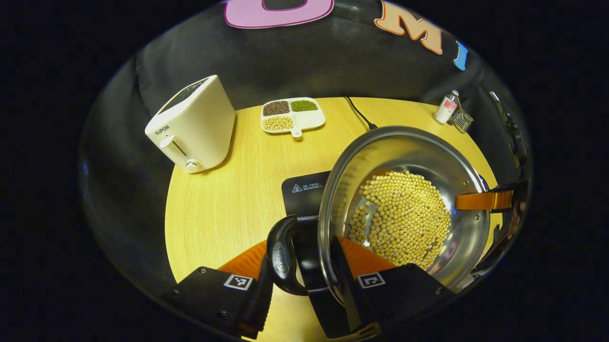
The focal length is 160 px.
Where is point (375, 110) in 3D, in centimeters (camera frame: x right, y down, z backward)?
(21.4, -21.5, -38.7)

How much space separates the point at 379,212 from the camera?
0.168 meters

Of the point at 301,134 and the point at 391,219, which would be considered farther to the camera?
the point at 301,134

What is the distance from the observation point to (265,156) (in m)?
0.282

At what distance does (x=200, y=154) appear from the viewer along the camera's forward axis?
209mm

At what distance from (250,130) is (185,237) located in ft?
0.958

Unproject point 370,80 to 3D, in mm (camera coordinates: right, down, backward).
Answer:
(213, -339, -367)

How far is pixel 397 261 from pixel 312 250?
4.33 inches

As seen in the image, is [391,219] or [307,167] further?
[307,167]

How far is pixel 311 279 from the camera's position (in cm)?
13.7

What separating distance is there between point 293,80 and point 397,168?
1.205 ft

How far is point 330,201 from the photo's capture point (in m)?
0.120

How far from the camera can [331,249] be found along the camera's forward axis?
0.382 feet

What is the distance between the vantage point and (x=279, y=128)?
1.027ft

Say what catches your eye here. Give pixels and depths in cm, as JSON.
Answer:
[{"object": "worktop", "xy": [228, 190], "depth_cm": 23.8}, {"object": "divided dish", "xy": [292, 115], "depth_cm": 33.9}, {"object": "black induction cooktop", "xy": [304, 190], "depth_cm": 19.8}, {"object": "white toaster", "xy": [195, 126], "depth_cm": 17.2}]

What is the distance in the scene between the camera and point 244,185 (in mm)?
245

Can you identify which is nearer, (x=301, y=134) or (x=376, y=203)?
(x=376, y=203)

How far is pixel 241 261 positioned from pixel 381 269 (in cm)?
9.7
